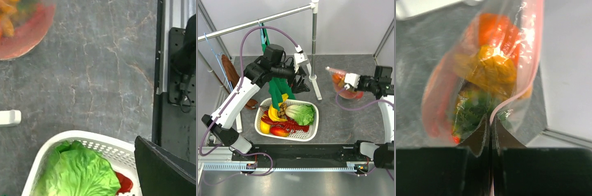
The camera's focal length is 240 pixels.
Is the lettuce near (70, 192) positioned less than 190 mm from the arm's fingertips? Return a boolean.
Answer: False
